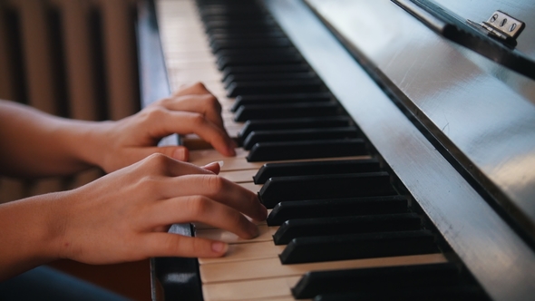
The white piano key at column 300, row 268 and the black piano key at column 357, row 247: which is the larger item? -> The white piano key
